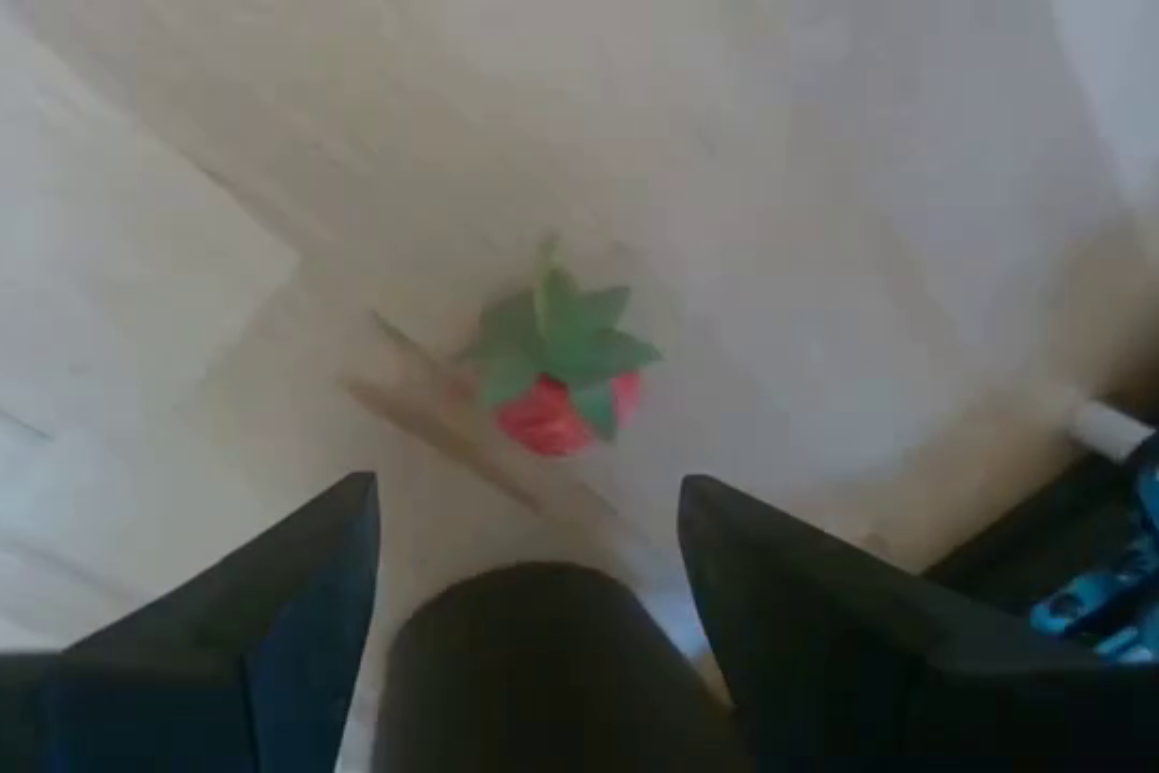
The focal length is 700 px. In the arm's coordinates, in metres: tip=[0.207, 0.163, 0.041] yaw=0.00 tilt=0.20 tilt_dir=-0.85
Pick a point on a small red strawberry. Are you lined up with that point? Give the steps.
Small red strawberry: at (554, 355)
Spot straight below the gripper: (506, 381)
Offset right in the image ≈ 0.010 m
Offset up in the image ≈ 0.005 m
Image right, in the arm's axes = (cos(yaw), sin(yaw)) = (cos(0.00), sin(0.00)) = (1.000, 0.000)
Image up, in the arm's axes = (-sin(yaw), cos(yaw)) = (0.000, 1.000)
Move = offset right * image right + offset up * image up = 0.010 * (1.000, 0.000) + 0.005 * (0.000, 1.000) = (0.010, 0.005) m
Goal = tip + move = (0.207, 0.163) + (0.010, 0.005) = (0.217, 0.168) m
Distance to move = sqrt(0.010^2 + 0.005^2) = 0.011 m
Lined up (within 0.02 m)? 0.011 < 0.02, so yes
